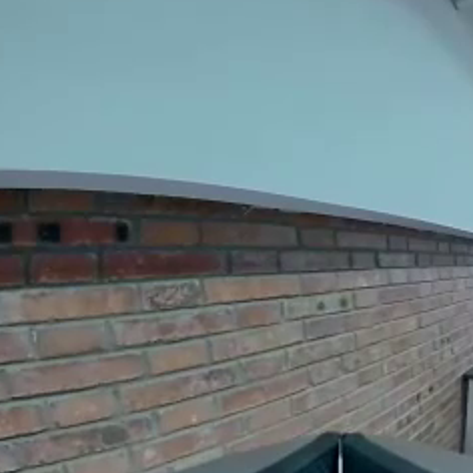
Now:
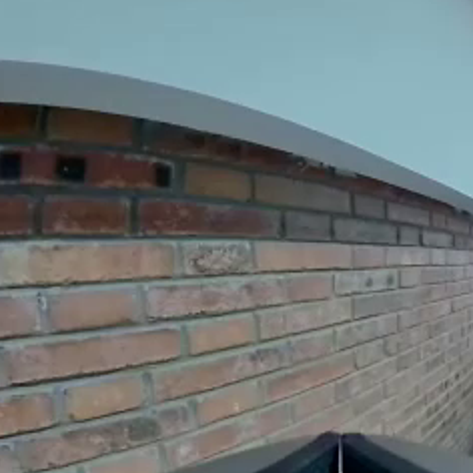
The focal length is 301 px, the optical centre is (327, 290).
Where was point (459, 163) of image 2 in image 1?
[404, 189]
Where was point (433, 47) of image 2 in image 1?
[372, 82]
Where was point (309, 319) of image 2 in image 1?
[259, 342]
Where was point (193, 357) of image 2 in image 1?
[154, 377]
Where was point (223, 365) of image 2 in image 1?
[180, 383]
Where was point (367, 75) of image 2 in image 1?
[291, 127]
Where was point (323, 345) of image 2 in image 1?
[275, 365]
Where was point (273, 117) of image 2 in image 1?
[196, 183]
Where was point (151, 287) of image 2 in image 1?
[116, 321]
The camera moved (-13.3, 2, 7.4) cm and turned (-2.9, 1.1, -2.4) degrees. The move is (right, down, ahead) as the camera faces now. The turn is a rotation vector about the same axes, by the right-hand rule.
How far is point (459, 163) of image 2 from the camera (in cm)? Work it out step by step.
Match in image 1: (404, 189)
Lens distortion: too large to triangulate
Estimated depth ~ 71.2 cm
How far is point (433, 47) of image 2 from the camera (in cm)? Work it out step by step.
Match in image 1: (372, 82)
Lens distortion: too large to triangulate
Estimated depth ~ 60.7 cm
